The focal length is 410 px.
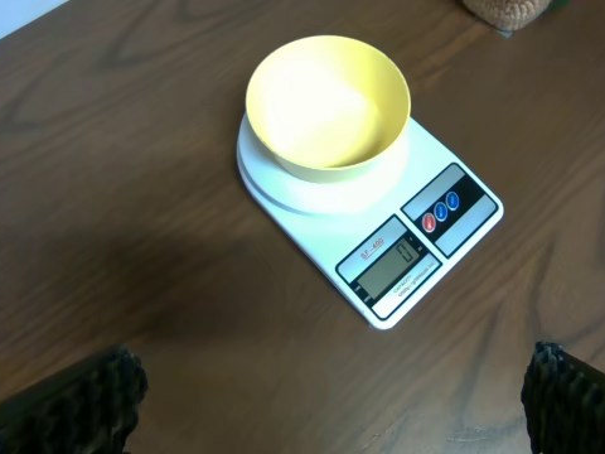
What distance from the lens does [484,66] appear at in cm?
40.5

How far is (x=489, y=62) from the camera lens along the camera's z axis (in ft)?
1.334

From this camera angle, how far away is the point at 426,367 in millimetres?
300

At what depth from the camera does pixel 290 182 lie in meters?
0.319

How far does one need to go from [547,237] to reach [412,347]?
15.3 centimetres

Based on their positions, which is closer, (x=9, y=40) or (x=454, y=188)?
(x=454, y=188)

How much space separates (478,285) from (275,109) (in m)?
0.215

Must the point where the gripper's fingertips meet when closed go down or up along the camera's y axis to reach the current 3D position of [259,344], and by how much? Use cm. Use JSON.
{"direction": "down", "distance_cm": 5.6}

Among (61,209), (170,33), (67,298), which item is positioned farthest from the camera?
(170,33)

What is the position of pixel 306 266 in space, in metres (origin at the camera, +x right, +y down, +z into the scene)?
(0.005, 0.032, 0.335)

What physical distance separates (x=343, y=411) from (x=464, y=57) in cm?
35.9

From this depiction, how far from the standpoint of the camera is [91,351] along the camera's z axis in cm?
32.0

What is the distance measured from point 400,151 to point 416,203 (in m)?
0.046

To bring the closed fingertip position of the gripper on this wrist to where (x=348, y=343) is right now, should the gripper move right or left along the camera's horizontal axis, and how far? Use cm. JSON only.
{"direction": "right", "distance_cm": 2.8}

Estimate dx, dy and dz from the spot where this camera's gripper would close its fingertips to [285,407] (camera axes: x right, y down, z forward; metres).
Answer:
(-0.019, 0.097, 0.201)

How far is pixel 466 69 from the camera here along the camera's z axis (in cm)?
40.4

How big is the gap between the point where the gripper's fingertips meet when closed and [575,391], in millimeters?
50

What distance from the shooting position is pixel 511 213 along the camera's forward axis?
0.343 m

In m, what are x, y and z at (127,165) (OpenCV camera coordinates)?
(-0.155, -0.055, 0.380)

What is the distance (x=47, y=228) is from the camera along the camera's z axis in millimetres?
360

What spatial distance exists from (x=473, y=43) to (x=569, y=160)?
0.160 metres

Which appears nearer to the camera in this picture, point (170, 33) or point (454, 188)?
point (454, 188)

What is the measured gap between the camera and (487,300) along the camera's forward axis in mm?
316

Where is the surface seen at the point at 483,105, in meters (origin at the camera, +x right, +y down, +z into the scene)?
(0.178, -0.120, 0.387)

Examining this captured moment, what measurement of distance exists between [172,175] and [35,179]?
4.68 inches

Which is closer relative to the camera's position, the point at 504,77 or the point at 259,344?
the point at 259,344

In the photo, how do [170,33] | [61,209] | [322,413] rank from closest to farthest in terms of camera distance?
[322,413], [61,209], [170,33]
